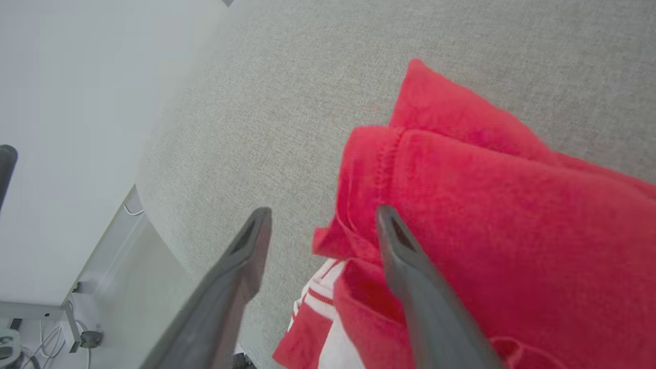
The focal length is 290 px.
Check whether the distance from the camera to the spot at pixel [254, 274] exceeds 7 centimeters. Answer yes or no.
yes
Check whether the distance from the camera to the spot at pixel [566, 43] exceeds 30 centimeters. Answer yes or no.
no
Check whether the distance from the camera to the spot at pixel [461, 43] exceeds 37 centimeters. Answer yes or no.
no
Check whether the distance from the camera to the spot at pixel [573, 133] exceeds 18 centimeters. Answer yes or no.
no
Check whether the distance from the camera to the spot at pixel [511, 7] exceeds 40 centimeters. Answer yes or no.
no
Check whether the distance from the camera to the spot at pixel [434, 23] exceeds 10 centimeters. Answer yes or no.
yes
